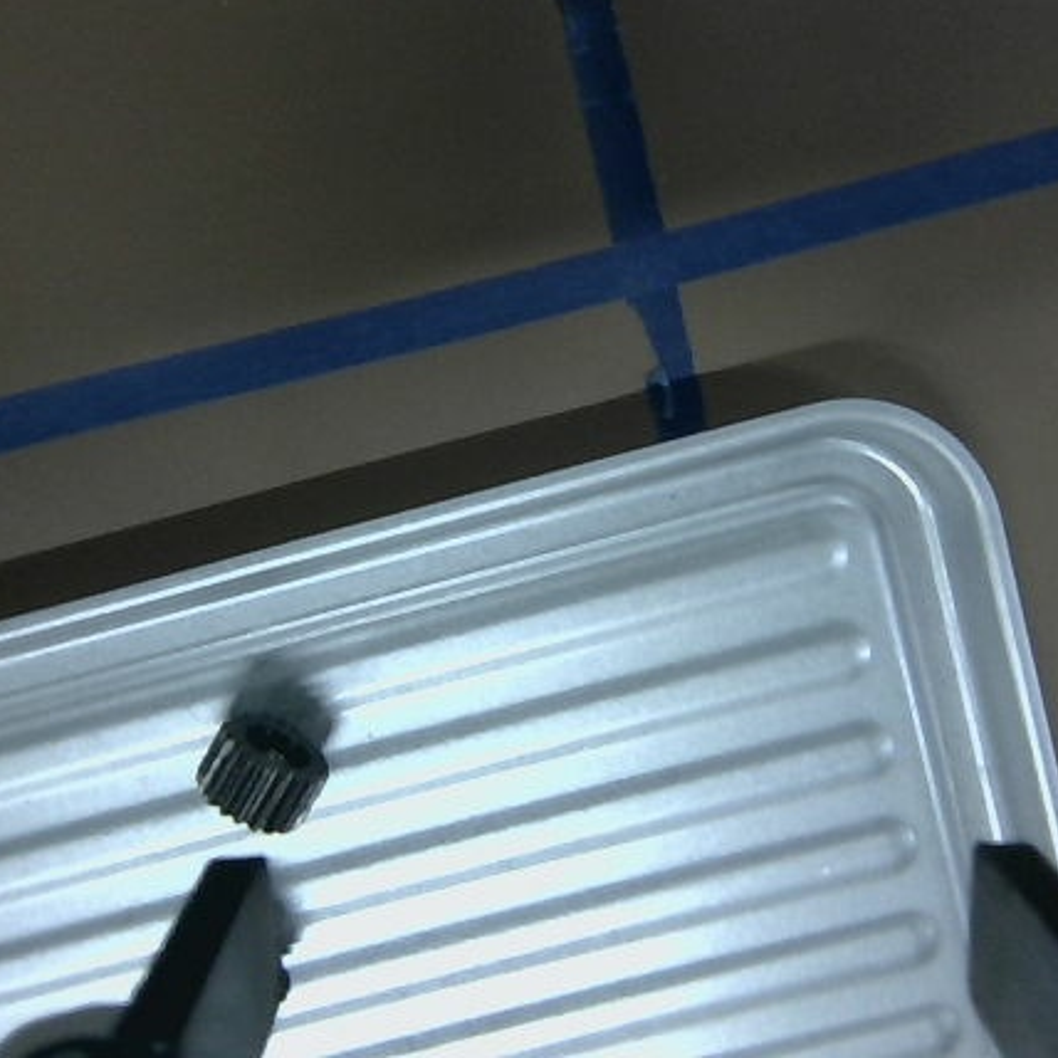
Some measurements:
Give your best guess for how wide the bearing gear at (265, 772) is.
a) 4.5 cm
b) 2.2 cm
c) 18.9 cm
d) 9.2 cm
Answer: b)
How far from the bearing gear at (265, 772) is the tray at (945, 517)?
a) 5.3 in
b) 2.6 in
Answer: a)
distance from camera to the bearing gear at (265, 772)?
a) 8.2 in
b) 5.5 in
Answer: a)
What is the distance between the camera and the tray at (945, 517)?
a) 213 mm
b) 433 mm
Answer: a)
